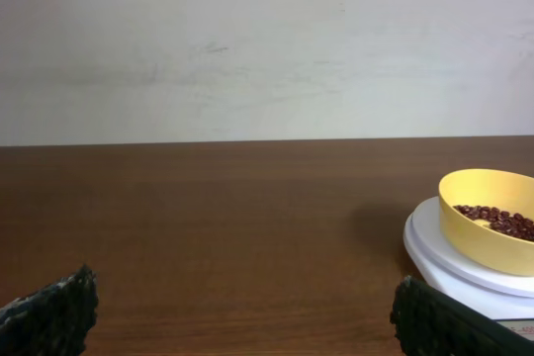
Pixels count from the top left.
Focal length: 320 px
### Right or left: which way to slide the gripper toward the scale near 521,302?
right

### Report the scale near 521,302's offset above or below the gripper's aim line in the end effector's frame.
down 0.135 m

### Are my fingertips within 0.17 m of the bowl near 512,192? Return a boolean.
false

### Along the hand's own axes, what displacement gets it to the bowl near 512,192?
right 0.268 m, down 0.083 m and forward 0.216 m

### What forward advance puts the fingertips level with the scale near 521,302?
0.121 m

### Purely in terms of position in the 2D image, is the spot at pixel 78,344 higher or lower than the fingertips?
lower

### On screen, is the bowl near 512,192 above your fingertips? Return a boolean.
true

